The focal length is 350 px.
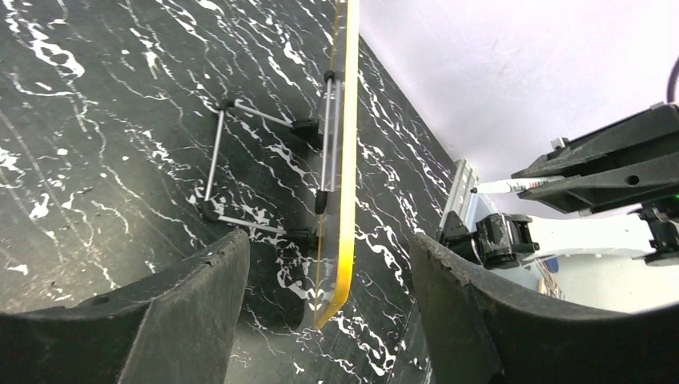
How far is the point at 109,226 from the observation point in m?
0.30

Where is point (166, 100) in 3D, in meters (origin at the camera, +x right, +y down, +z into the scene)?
(-0.184, -0.105, 0.380)

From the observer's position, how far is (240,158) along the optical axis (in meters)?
0.42

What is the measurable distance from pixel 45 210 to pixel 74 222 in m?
0.02

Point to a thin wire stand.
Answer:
(240,168)

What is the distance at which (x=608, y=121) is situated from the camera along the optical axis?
2.200 ft

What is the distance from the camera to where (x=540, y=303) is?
2.72 inches

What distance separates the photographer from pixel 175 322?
76 millimetres

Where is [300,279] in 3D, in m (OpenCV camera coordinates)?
(-0.039, 0.101, 0.418)

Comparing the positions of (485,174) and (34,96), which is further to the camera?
(485,174)

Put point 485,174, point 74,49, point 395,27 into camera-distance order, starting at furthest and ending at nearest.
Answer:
1. point 485,174
2. point 395,27
3. point 74,49

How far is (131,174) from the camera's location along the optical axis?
0.33 m

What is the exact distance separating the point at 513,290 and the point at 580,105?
2.511ft

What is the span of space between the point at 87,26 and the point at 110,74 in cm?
5.6

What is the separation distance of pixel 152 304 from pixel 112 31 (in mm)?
409

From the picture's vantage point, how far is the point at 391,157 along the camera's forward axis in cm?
64.4

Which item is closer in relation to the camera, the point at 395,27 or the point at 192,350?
the point at 192,350

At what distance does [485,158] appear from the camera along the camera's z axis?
0.82 meters
